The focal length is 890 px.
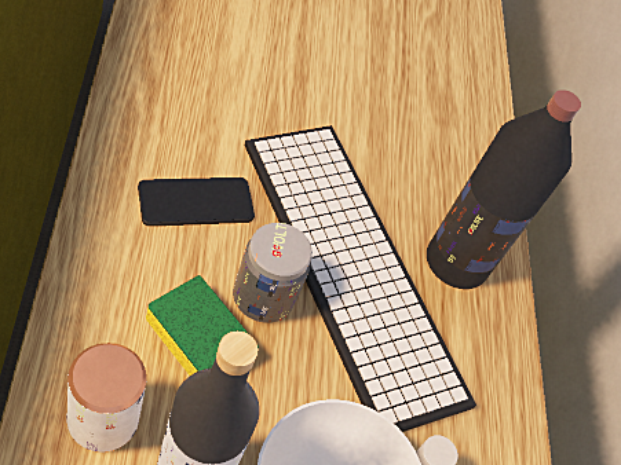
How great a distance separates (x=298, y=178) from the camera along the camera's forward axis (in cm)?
116.5

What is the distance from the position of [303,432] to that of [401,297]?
9.07 inches

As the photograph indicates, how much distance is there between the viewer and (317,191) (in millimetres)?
1160

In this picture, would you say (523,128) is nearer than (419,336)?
Yes

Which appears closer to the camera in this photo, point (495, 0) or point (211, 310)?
point (211, 310)

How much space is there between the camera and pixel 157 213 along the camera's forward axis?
109.3cm

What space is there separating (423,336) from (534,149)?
0.267 metres

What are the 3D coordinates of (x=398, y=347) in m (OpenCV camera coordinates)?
(0.104, 0.136, 1.056)

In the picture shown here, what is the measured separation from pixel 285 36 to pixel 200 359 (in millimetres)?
573

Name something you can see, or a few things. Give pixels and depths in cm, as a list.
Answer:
- cylinder [437,458]: 93.5 cm
- keyboard [360,281]: 109.6 cm
- bottle [208,429]: 74.6 cm
- sponge [192,323]: 99.0 cm

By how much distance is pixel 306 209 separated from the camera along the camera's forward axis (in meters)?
1.139

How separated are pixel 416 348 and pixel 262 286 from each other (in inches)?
8.27

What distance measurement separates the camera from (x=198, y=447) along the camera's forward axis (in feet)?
2.496

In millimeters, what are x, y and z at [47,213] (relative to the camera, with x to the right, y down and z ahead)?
(-631, -45, 2131)

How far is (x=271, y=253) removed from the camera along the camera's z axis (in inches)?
38.45

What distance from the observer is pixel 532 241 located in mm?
1825

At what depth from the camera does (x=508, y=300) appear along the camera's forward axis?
1.154 metres
